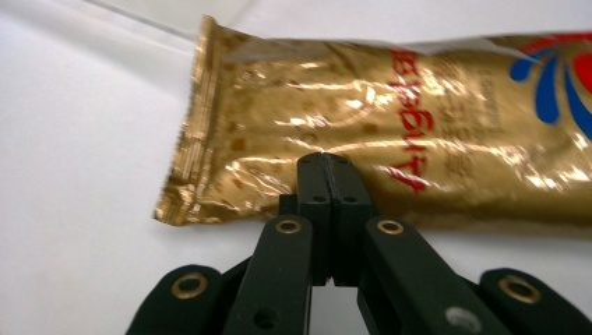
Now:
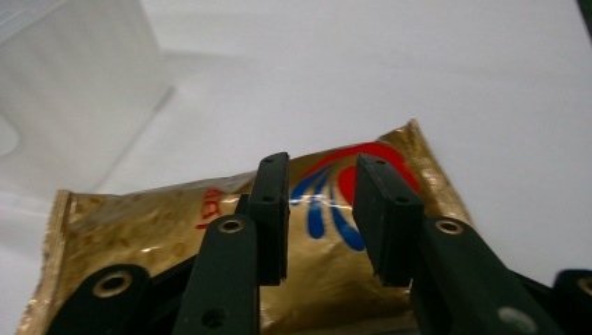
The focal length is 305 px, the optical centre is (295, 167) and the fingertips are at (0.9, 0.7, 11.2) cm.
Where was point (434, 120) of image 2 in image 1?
out of view
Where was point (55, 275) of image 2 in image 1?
[205, 111]
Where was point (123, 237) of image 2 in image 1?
[293, 79]
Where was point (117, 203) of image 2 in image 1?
[273, 44]
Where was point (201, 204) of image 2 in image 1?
[391, 60]
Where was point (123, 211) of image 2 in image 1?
[285, 53]
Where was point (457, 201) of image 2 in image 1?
out of view
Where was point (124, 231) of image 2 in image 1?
[293, 72]
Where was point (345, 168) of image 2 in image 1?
[581, 53]
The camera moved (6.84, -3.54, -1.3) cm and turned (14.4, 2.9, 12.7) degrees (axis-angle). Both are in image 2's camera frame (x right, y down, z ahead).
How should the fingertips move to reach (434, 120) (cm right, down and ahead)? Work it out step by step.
In image 1: out of view, so can't triangulate
Depth ≈ 18.8 cm
Right of the camera = (x − centre x) × depth / focal length = (434 − 295) × 18.8 / 305 = 8.6 cm
Down from the camera = (y − centre y) × depth / focal length = (120 − 167) × 18.8 / 305 = -2.9 cm
Offset = (right, down, depth) − fingertips = (8.6, -2.9, 18.8) − (0.9, 0.7, 11.2) = (7.7, -3.6, 7.6) cm
Between the fingers? no
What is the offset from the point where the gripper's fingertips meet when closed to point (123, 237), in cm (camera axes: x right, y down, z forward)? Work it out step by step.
In image 1: (293, 79)
Lens distortion: small
With the camera's turn undone = (293, 79) rotated by (-14.4, -2.9, -12.7) degrees = (268, 161)
Disparity in x = 268 − 123 = 145 px
Pixels from centre = 268 − 295 = -27 px
Depth = (focal length × move right − pixels from centre × move ahead) / disparity = (305 × 6.84 − (-27) × (-1.3)) / 145 = (2086.2 − 35.1) / 145 = 2051.1 / 145 = 14.1 cm
Right of the camera = (x − centre x) × depth / focal length = (123 − 295) × 14.1 / 305 = -8.0 cm
Down from the camera = (y − centre y) × depth / focal length = (237 − 167) × 14.1 / 305 = 3.2 cm
Offset = (right, down, depth) − fingertips = (-8.0, 3.2, 14.1) − (0.9, 0.7, 11.2) = (-8.9, 2.5, 2.9) cm
Between the fingers? no
